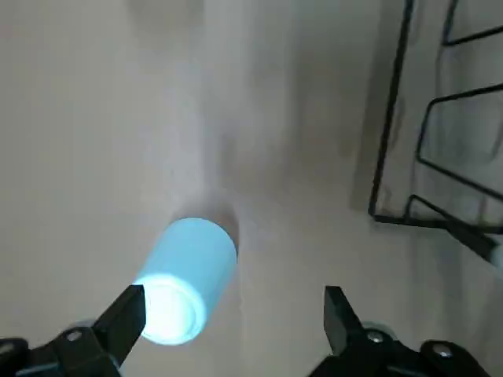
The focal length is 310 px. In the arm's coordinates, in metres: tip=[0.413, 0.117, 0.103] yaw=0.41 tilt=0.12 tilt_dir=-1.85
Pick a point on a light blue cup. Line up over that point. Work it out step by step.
Light blue cup: pixel (189, 275)
Where the gripper would land: (254, 225)
Gap right in the image ≈ -0.038 m
Gap up in the image ≈ -0.012 m
Image right, in the arm's axes = (cos(yaw), sin(yaw)) = (cos(0.41), sin(0.41)) = (0.917, 0.399)
Image up, in the arm's axes = (-sin(yaw), cos(yaw)) = (-0.399, 0.917)
Move = gap right · image right + gap up · image up = -0.038 · (0.917, 0.399) + (-0.012) · (-0.399, 0.917) = (-0.030, -0.026) m
Goal = tip + move = (0.413, 0.117) + (-0.030, -0.026) = (0.383, 0.091) m
Length of the move = √((-0.030)² + (-0.026)²) = 0.040 m
Lined up before moving (within 0.02 m)? 0.040 ≥ 0.02, so no
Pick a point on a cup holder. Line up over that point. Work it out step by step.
Cup holder: pixel (440, 220)
Where the gripper would land: (254, 225)
Gap right in the image ≈ 0.150 m
Gap up in the image ≈ 0.008 m
Image right, in the arm's axes = (cos(yaw), sin(yaw)) = (cos(0.41), sin(0.41)) = (0.917, 0.399)
Image up, in the arm's axes = (-sin(yaw), cos(yaw)) = (-0.399, 0.917)
Move = gap right · image right + gap up · image up = 0.150 · (0.917, 0.399) + 0.008 · (-0.399, 0.917) = (0.134, 0.067) m
Goal = tip + move = (0.413, 0.117) + (0.134, 0.067) = (0.547, 0.184) m
Length of the move = √(0.134² + 0.067²) = 0.150 m
Lined up before moving (within 0.02 m)? 0.150 ≥ 0.02, so no
